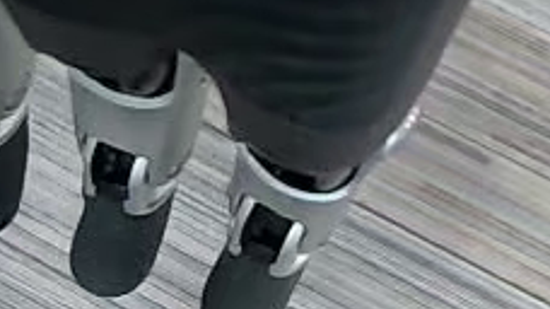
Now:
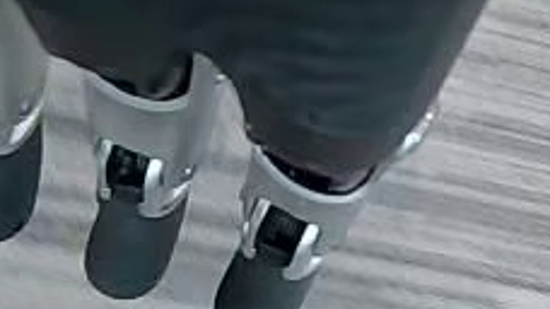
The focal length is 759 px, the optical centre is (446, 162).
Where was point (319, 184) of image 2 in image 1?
on the gripper
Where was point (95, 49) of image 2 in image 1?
on the gripper
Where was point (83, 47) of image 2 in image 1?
on the gripper
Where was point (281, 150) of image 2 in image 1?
on the gripper
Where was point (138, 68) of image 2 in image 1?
on the gripper
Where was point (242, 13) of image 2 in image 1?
on the gripper
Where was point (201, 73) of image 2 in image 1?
on the gripper
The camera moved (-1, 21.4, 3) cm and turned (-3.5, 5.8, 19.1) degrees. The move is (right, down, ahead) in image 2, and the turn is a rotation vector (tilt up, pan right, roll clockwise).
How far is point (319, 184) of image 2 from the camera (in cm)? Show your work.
Same point in image 1: it moves with the camera, so can't triangulate
Estimated depth ≈ 11.0 cm
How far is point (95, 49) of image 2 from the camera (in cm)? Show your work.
Same point in image 1: it moves with the camera, so can't triangulate
Estimated depth ≈ 7.3 cm
